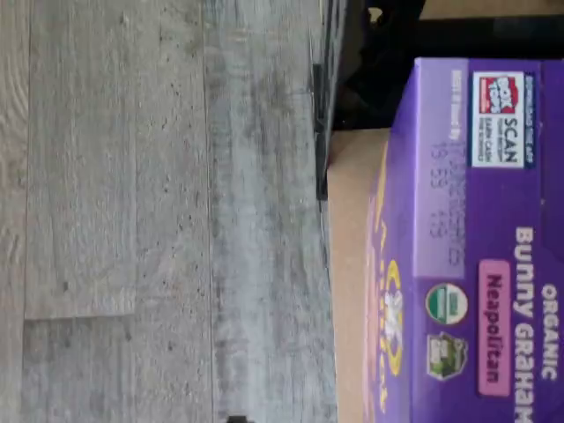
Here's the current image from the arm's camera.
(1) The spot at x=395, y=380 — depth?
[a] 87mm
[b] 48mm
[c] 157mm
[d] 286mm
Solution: [c]
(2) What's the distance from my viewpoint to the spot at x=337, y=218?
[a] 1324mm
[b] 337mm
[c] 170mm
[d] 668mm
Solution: [b]
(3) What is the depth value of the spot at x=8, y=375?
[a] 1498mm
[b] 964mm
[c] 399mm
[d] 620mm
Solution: [c]
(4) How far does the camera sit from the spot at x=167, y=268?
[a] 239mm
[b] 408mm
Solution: [b]
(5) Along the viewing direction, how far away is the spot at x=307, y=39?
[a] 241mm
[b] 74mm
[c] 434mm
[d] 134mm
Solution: [c]
